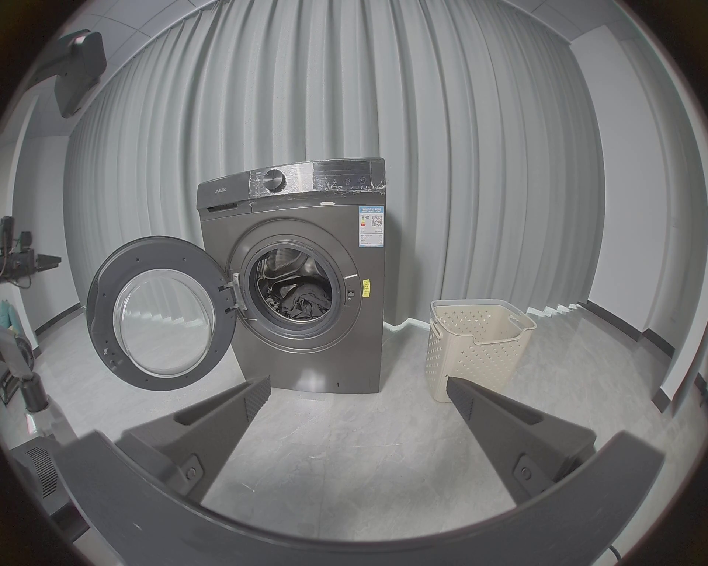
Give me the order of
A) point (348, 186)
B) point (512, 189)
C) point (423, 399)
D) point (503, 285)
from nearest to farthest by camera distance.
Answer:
point (348, 186) < point (423, 399) < point (512, 189) < point (503, 285)

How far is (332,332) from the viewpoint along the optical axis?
0.621 meters

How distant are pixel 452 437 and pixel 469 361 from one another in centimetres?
28.1

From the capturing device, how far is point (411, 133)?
2.776ft

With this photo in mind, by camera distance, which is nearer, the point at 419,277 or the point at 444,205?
the point at 444,205

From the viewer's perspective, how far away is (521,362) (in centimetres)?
77.2

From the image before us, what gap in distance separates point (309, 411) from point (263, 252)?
24.09 inches

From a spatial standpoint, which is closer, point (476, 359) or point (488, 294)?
point (476, 359)

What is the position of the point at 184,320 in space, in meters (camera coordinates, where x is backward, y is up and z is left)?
(-0.435, -0.110, 0.490)

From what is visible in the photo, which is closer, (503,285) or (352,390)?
(352,390)

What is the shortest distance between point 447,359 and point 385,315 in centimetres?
62.9

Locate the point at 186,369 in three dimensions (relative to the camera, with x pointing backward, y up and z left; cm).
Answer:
(-43.6, -26.4, 51.4)

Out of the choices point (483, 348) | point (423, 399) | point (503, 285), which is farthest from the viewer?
point (503, 285)

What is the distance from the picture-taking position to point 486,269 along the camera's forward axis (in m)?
1.091

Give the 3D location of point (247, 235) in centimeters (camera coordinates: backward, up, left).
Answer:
(-52.3, 14.3, 32.1)

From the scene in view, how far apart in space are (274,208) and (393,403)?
810mm

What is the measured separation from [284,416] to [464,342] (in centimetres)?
70.3

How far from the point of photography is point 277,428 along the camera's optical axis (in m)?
0.568

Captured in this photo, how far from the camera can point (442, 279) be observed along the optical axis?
3.727ft

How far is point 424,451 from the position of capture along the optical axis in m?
0.476

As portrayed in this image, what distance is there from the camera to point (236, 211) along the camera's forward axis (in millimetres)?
491

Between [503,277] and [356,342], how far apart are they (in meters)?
1.144

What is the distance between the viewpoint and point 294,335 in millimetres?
636
